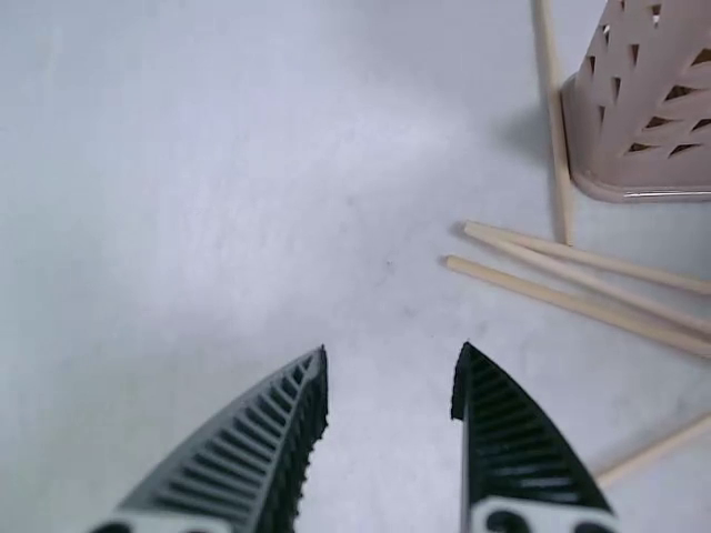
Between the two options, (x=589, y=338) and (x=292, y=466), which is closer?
(x=292, y=466)

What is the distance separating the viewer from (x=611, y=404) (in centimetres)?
17.8

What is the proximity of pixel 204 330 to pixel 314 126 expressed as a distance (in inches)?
3.71

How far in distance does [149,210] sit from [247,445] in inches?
5.36

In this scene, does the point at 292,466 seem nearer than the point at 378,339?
Yes

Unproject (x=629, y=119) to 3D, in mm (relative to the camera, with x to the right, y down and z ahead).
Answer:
(92, -46, 164)

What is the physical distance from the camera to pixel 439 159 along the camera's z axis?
20.5 cm

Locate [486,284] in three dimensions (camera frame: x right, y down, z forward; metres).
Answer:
(0.054, 0.009, 0.191)

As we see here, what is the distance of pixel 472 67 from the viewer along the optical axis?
215mm

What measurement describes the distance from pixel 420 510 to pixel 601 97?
0.157 metres

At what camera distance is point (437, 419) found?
0.588ft

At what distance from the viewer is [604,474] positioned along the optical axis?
17.2 cm

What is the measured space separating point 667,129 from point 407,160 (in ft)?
0.292

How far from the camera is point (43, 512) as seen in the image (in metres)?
0.175

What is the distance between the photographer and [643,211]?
0.197m

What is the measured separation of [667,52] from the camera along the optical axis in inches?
5.52

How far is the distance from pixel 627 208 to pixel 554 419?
0.086 metres

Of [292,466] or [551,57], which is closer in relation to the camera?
[292,466]

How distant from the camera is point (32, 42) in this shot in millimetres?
229

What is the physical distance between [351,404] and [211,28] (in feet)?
0.570

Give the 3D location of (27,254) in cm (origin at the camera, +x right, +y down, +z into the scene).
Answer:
(-12.6, -0.2, 20.2)
